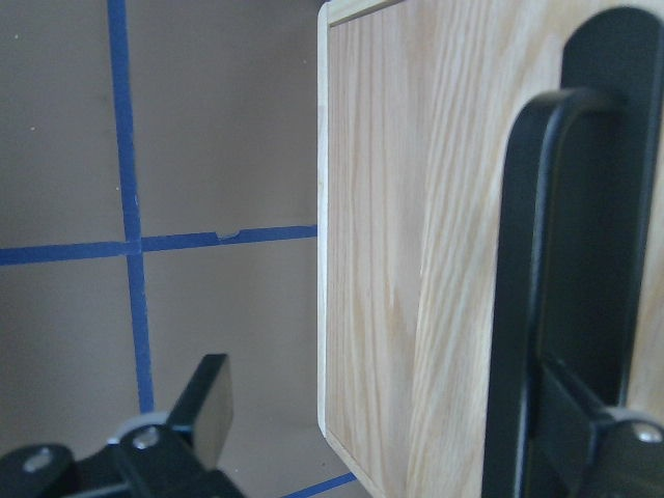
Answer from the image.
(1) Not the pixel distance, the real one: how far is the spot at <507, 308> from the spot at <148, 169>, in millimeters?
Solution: approx 250 millimeters
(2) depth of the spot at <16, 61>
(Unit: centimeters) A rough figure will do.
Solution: Approximately 26 centimeters.
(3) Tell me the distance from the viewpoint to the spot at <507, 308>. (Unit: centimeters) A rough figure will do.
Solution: Somewhere near 14 centimeters.
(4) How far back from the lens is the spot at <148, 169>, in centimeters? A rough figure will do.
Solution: The spot at <148, 169> sits about 31 centimeters away.
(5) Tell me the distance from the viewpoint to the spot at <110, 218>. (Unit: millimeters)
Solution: Roughly 306 millimeters from the viewpoint.
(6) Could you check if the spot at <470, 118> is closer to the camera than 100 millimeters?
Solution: No
